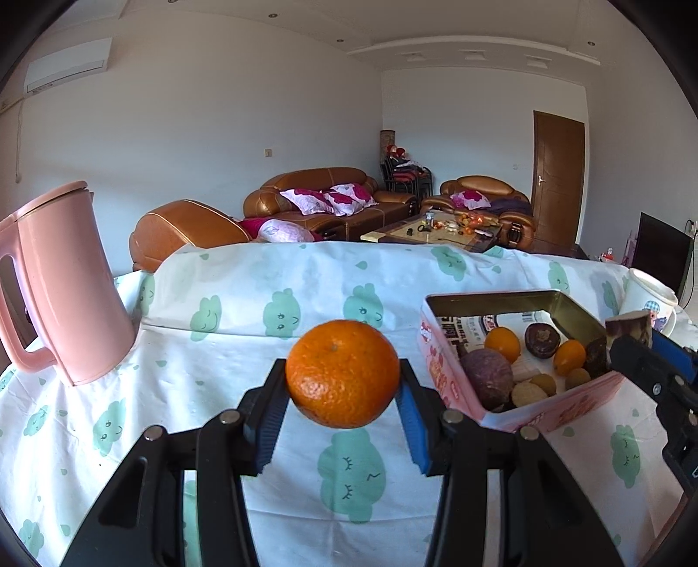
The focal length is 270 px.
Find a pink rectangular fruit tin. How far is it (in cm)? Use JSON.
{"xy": [549, 414], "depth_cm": 13.0}
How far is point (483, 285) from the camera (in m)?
0.286
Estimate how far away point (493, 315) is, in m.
0.272
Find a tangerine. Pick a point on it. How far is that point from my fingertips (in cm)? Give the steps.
Where the fingertips would meet: at (340, 368), depth ≈ 13.1 cm
Tangerine: at (343, 369), depth ≈ 9.3 cm
Forward = object depth - fingertip depth = 9.3 - 13.1 = -3.8 cm
Right of the fingertips ≈ 0.1 cm
Down from the fingertips ≈ -1.0 cm
Straight-line distance = √(forward² + right² + down²) = √((-3.8)² + 0.1² + (-1.0)²) = 3.9 cm
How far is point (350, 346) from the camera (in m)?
0.099
